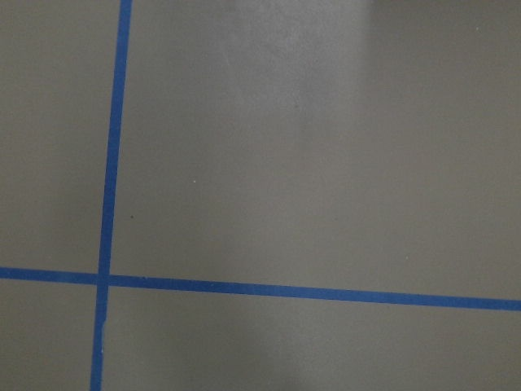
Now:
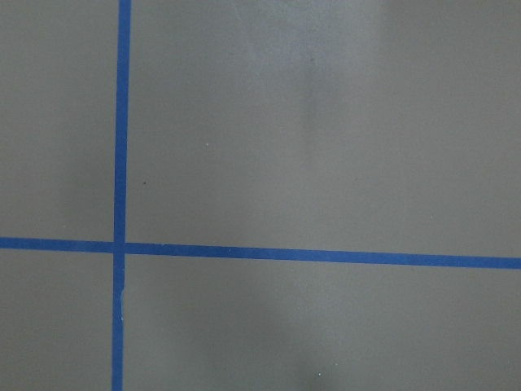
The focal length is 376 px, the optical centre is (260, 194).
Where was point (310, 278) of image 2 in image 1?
[290, 314]
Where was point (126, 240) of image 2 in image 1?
[110, 272]
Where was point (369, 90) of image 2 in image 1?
[349, 136]
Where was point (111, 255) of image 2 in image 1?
[94, 287]
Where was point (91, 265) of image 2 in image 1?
[74, 297]
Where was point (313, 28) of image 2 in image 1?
[298, 78]
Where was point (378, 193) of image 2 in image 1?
[357, 233]
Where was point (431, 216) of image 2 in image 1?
[406, 256]
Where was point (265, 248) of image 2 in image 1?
[247, 284]
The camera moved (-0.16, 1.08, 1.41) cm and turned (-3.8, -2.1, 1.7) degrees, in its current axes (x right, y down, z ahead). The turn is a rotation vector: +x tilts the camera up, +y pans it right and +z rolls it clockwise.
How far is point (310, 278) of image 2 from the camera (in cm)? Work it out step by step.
In image 1: (290, 314)
Lens distortion: small
With the camera's turn undone = (290, 314) rotated by (3.8, 2.1, -1.7) degrees = (306, 286)
Disparity in y = 286 - 278 = 8 px, too small to triangulate
Depth by eye ≈ 33.2 cm
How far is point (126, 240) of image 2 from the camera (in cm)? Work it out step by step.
In image 1: (110, 272)
Lens distortion: small
With the camera's turn undone = (110, 272) rotated by (3.8, 2.1, -1.7) degrees = (129, 250)
Disparity in y = 250 - 240 = 10 px
Pixels from centre = 250 - 194 = 56 px
Depth = (focal length * move down - pixels from centre * move ahead) / disparity = (376 * 1.08 - 56 * 1.41) / 10 = (406.08 - 78.96) / 10 = 327.12 / 10 = 32.7 cm
